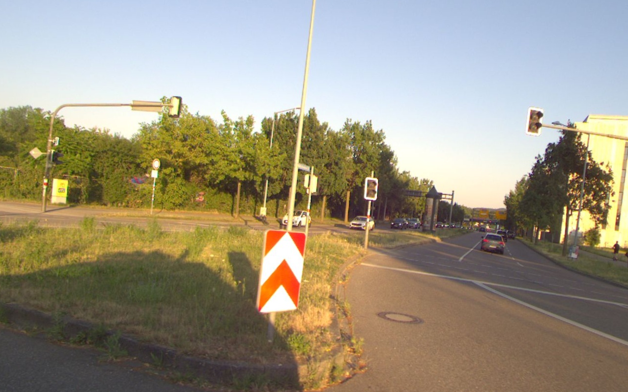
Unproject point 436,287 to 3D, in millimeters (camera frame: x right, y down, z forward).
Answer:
(3156, 2266, 12154)

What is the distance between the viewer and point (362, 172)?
63.5 metres

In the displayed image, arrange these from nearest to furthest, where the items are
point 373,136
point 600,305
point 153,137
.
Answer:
point 600,305 < point 153,137 < point 373,136

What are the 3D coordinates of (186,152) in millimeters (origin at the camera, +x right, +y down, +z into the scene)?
(-9570, -3155, 38160)

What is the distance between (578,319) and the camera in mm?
9716

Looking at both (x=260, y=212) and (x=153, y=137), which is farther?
(x=260, y=212)

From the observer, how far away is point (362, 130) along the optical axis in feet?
218

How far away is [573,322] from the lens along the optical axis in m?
9.11

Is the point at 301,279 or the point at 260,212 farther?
the point at 260,212

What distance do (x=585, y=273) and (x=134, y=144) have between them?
31.1 m

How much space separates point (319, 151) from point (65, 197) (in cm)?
2359

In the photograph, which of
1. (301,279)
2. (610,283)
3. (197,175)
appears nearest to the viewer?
(301,279)

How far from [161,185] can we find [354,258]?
2695cm

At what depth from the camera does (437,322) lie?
772 cm

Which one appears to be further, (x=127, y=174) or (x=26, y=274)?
(x=127, y=174)

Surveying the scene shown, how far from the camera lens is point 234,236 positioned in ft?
54.2

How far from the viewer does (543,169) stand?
4106 cm

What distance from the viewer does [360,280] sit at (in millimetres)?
11813

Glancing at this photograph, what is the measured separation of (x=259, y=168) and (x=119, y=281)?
104 feet

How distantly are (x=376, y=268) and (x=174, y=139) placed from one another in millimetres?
27391

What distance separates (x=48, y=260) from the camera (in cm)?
821

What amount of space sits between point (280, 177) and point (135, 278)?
131 ft

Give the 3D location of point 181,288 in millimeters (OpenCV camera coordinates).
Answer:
(-1848, 1255, 6980)
